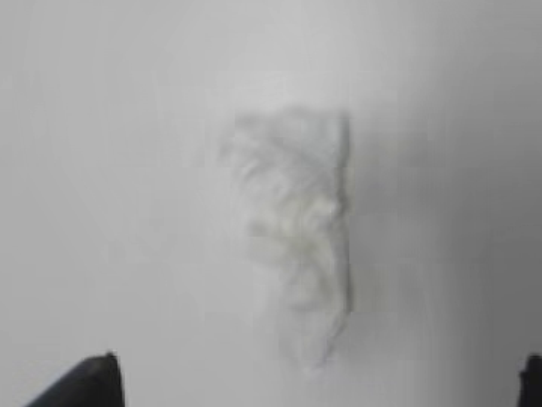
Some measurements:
Let me know the depth of the surface at [23, 198]. Around 29.5 centimeters.
Is the crumpled tissue at [294, 229] at less than 20 centimeters from the camera? Reply YES or NO. NO
The surface at [389, 136]: more than 10 centimeters from the lens or not? Reply YES or NO. YES
